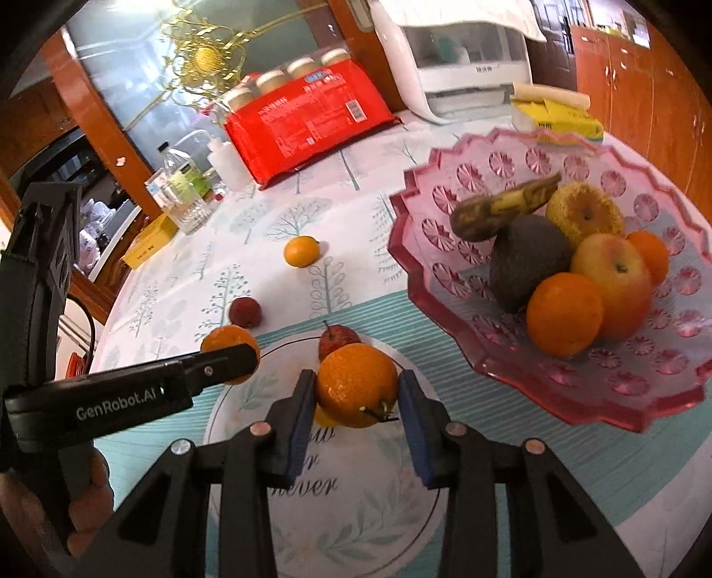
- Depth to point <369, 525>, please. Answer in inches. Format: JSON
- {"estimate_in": 4.9}
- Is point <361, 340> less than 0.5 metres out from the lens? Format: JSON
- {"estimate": true}
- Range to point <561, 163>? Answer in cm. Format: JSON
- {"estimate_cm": 18.4}
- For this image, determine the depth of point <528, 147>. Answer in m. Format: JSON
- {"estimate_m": 0.195}
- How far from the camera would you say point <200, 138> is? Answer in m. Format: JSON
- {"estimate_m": 0.441}
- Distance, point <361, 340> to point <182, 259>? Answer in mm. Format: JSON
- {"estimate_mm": 397}
